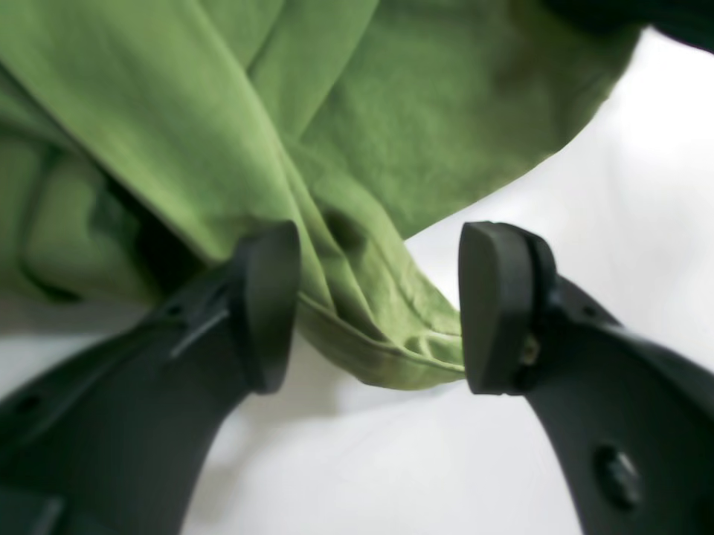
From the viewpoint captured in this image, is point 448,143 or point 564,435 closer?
point 564,435

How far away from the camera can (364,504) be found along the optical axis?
16.1cm

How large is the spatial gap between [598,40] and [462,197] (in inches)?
4.02

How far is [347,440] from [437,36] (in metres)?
0.180

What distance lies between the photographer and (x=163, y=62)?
0.103 metres

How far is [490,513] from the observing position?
0.573ft

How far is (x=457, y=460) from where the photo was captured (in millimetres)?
172

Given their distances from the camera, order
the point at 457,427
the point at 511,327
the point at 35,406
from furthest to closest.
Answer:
the point at 457,427 > the point at 511,327 > the point at 35,406

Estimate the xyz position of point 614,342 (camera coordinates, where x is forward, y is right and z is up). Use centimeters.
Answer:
(6.4, 4.3, -1.3)

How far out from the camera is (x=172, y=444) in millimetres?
74

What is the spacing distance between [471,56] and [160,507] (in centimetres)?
20.1

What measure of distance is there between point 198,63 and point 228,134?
1.8cm

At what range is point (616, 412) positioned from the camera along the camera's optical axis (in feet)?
0.209

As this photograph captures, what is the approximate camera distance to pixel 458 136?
0.184 m

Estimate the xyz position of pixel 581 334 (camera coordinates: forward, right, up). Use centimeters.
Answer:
(7.1, 4.1, -1.2)

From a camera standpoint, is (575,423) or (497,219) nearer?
(575,423)

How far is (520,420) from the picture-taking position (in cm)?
18.2

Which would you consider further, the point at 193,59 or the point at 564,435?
the point at 193,59

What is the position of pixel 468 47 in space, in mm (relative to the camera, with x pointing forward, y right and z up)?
(185, 52, 103)

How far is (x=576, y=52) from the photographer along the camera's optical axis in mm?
188

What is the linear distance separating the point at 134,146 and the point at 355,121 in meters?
0.091

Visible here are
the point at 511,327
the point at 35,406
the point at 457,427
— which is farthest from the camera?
the point at 457,427

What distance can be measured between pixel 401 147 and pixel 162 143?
99mm
